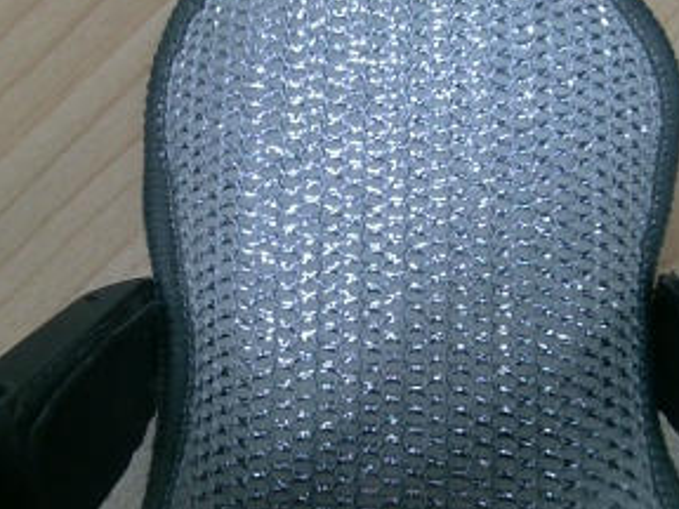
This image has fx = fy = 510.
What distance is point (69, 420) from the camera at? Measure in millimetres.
63 millimetres.
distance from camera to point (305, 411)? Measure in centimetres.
7.6 centimetres.
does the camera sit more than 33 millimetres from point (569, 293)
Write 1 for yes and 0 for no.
1
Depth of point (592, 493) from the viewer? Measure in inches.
2.9 inches.
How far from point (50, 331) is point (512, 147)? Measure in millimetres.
74 millimetres.
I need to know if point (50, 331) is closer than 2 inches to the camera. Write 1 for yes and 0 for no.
0
